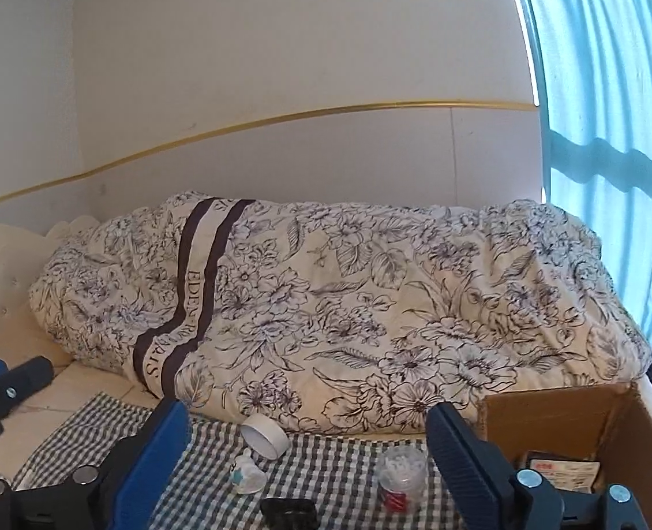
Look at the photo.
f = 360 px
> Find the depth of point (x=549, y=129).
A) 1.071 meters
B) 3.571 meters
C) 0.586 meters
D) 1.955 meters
A
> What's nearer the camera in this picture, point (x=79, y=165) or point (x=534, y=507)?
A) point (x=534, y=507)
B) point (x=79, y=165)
A
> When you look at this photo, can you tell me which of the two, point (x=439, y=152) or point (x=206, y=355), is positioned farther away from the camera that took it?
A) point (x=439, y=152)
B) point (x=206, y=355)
A
